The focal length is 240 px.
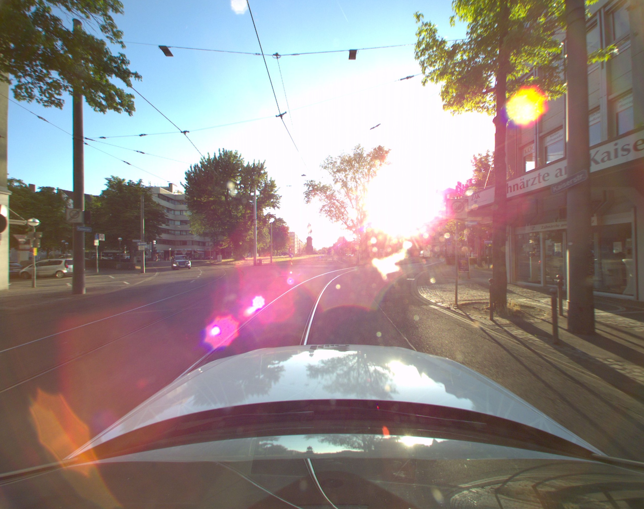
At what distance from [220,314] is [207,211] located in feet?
163

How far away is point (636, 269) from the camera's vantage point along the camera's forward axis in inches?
266

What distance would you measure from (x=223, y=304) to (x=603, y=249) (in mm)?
17453

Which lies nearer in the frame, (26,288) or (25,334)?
(25,334)

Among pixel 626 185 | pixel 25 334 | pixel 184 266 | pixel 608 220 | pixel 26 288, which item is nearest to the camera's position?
pixel 25 334

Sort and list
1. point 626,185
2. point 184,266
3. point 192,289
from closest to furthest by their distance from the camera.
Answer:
1. point 626,185
2. point 192,289
3. point 184,266

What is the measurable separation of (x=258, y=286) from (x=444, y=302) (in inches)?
315

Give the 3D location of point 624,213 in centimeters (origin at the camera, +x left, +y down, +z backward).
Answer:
(-883, -117, -714)

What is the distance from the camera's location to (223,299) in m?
8.23

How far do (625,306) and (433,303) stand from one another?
445 cm

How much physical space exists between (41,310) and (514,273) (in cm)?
1767

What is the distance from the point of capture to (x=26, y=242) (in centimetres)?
1282

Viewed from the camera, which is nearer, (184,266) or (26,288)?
(26,288)

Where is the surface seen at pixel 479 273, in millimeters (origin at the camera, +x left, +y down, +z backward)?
(-11441, 1515, -17978)

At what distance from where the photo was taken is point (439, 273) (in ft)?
61.8

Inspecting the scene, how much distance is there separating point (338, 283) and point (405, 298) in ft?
16.4

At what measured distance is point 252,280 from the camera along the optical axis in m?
14.5

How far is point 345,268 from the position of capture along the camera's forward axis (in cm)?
2652

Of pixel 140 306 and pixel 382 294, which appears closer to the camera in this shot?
pixel 140 306

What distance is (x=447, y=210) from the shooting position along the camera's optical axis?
7.34 meters

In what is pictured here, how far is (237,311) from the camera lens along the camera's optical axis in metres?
6.54

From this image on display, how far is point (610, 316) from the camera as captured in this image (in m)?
5.42

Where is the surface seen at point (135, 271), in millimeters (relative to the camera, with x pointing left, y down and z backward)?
(20894, 1969, -26281)
